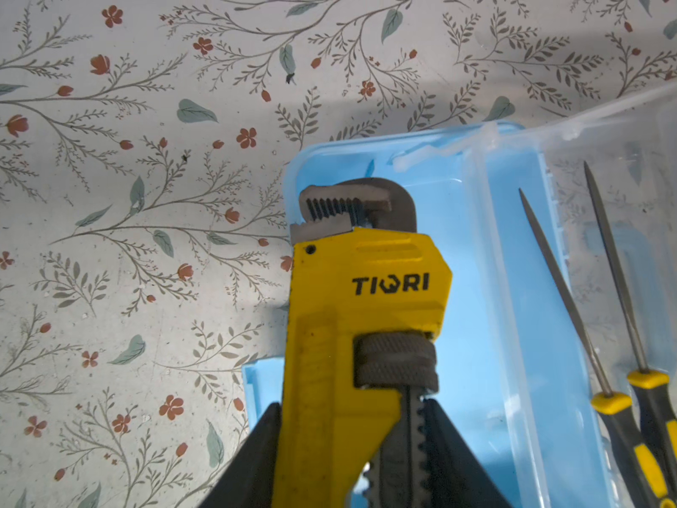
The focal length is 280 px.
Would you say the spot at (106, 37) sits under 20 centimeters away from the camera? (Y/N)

N.

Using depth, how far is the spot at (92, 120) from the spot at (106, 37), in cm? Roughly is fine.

7 centimeters.

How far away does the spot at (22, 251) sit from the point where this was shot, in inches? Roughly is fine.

9 inches.

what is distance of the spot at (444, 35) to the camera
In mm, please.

248 millimeters.

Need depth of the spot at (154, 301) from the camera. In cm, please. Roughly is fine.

22 centimeters.

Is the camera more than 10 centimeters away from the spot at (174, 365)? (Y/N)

Y.

